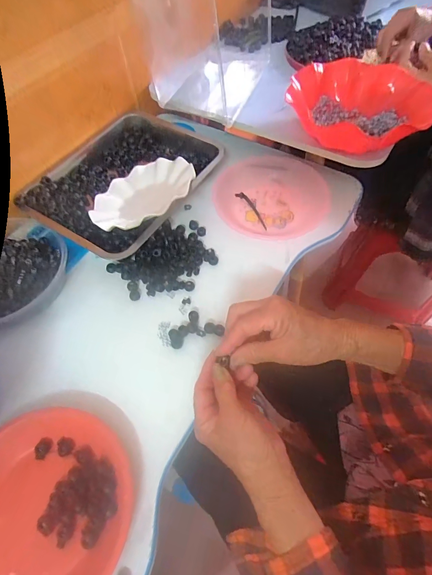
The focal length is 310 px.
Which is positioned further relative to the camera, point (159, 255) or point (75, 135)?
point (75, 135)

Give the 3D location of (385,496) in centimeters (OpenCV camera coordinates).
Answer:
(16.8, 20.7, 31.2)

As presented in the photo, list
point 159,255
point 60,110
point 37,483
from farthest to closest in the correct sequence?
point 60,110, point 159,255, point 37,483

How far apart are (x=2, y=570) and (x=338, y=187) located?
689 millimetres

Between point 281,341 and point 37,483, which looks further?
point 37,483

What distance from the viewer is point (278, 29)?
0.768 metres

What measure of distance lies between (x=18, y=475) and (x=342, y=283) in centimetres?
96.1

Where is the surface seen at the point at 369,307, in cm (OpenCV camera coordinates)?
(50.9, 6.7, 104.0)

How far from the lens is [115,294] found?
1.557 feet

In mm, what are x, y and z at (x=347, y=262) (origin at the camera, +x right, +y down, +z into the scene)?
(414, -77, 988)

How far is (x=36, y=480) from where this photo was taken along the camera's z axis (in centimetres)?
35.6

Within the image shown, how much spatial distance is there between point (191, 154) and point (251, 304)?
14.85 inches

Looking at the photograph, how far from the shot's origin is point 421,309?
99.6 cm

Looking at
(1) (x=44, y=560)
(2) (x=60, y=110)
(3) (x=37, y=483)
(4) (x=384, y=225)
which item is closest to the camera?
(1) (x=44, y=560)

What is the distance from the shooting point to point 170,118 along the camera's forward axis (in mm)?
678

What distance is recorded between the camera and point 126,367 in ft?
1.386

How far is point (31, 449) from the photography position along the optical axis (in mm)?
369

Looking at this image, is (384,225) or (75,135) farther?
(384,225)

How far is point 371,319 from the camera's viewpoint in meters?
1.044

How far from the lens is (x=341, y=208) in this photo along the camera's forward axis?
0.553m

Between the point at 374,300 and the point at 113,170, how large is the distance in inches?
34.32

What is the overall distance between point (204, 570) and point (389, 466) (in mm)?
701

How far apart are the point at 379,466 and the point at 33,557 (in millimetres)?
377
